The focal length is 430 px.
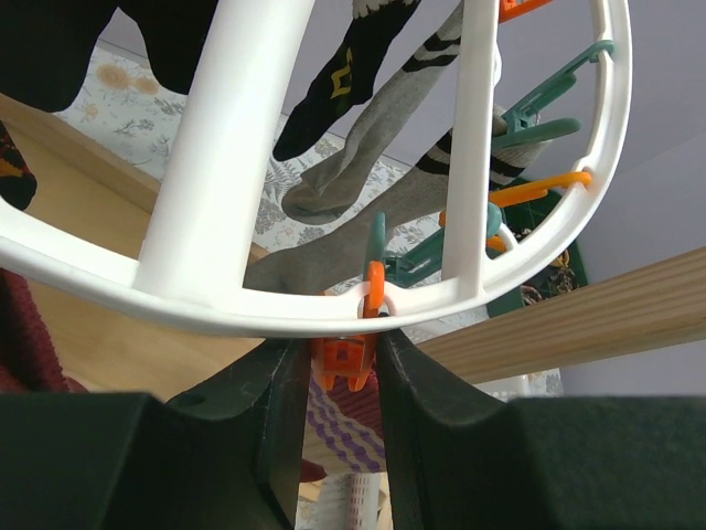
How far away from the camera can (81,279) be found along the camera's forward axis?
0.088m

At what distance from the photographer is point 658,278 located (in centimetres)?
23.6

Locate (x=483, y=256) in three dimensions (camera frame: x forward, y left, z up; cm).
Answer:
(13.2, -4.3, 0.4)

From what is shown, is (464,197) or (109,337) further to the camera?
(109,337)

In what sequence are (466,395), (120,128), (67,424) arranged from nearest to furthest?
(67,424)
(466,395)
(120,128)

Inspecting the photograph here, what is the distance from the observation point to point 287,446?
9.4 centimetres

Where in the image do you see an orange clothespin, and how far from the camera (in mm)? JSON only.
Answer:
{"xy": [345, 356], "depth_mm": 134}

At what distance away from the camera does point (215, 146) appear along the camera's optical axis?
107 mm

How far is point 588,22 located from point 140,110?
61.7 centimetres

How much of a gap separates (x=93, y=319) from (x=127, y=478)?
488mm

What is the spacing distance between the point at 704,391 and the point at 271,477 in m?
0.867

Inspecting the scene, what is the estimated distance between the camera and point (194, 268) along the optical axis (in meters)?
0.100

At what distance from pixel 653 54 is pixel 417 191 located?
0.599 m

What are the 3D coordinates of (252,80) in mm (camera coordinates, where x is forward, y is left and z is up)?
(114, 24, 50)

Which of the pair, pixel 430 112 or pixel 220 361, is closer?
pixel 220 361

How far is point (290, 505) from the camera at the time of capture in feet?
0.330

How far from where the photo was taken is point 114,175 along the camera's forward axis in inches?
19.22

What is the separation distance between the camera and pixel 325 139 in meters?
0.741
